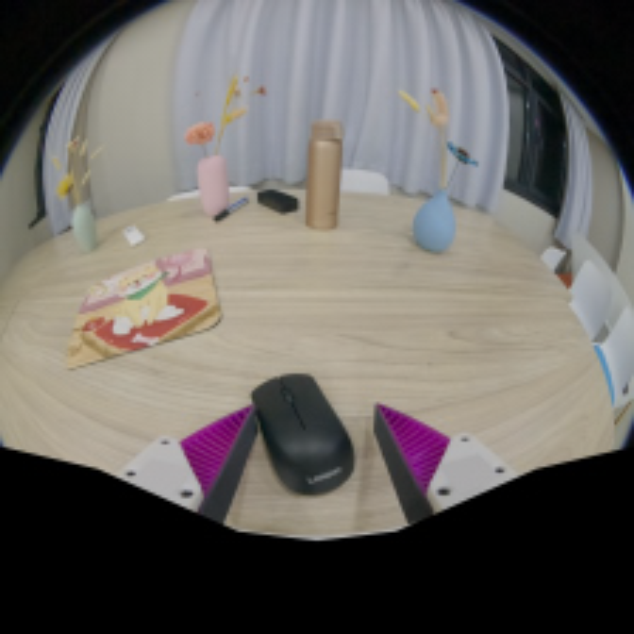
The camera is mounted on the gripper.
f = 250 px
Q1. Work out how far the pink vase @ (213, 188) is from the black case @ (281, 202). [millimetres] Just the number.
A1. 160

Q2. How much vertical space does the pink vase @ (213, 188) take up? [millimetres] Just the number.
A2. 140

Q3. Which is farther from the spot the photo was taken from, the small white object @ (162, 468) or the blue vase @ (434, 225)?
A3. blue vase

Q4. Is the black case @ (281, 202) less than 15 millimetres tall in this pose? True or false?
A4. False.

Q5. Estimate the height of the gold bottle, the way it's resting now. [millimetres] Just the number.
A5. 205

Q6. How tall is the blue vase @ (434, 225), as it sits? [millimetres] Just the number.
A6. 106

